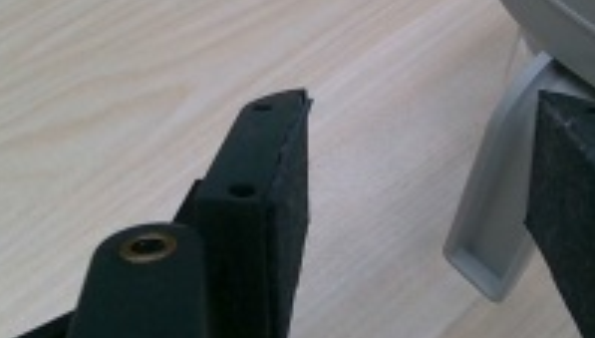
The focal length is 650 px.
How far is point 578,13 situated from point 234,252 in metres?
0.081

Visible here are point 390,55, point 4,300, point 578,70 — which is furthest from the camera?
point 390,55

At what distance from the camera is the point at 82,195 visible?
23.0 centimetres

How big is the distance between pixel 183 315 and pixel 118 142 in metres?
0.185

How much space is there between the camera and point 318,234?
0.216m

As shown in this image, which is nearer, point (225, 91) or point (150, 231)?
point (150, 231)

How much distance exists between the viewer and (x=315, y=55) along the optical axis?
261 mm

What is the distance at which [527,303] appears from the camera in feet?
0.647

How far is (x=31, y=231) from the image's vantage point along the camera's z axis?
8.80 inches

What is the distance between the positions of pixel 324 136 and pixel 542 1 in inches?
4.87

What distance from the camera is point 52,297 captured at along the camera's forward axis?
0.210 m

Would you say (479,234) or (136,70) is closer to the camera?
(479,234)

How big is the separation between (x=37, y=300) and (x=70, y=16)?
12.6 cm

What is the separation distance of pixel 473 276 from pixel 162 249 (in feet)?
0.389

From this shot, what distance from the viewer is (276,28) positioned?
0.271 meters

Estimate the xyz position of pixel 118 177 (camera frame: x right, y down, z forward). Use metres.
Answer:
(-0.061, 0.003, 0.233)

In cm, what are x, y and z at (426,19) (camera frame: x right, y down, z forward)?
(5.5, -6.4, 27.0)

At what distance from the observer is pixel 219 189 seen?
0.276 feet

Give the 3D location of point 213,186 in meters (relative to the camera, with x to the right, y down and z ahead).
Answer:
(-0.010, 0.002, 0.085)

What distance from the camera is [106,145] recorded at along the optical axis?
241mm

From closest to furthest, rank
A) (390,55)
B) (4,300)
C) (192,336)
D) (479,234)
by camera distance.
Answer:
(192,336) < (479,234) < (4,300) < (390,55)

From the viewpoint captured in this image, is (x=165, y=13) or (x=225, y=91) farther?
(x=165, y=13)

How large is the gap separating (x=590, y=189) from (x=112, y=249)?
6.2 cm
